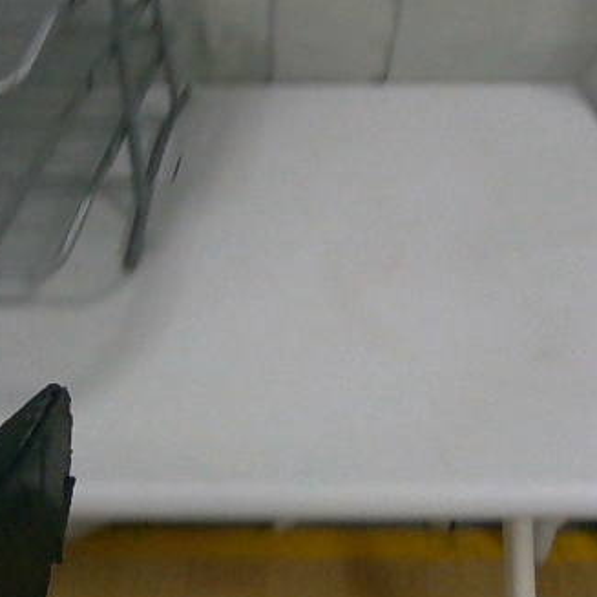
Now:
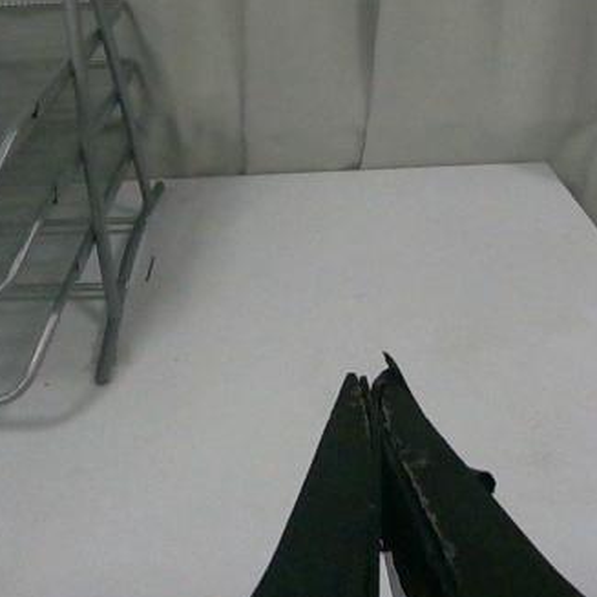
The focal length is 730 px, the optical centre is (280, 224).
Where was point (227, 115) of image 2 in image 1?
[256, 22]
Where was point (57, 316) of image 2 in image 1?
[90, 202]
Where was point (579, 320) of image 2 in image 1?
[594, 232]
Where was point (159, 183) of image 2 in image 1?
[187, 87]
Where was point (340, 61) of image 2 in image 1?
out of view
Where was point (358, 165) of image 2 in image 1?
[385, 77]
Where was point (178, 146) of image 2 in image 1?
[206, 52]
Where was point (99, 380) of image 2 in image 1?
[127, 266]
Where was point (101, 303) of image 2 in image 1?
[130, 198]
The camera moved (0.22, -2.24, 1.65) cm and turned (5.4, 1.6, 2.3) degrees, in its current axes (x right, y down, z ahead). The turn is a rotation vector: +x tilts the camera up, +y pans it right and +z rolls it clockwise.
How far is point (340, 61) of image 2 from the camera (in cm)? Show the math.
In image 1: out of view, so can't triangulate
Depth by eye ~ 66.9 cm
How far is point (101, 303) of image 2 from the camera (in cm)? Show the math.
In image 1: (130, 198)
Lens distortion: small
Without the rotation = (130, 198) rotated by (-5.4, -1.6, -2.3) degrees = (109, 273)
Disparity in y = 273 - 303 = -30 px
Pixels from centre = 273 - 224 = 49 px
Depth = (focal length * move down - pixels from centre * move ahead) / disparity = (730 * (-2.24) - 49 * 1.65) / (-30) = (-1635.2 - 80.85) / (-30) = -1716.05 / (-30) = 57.2 cm
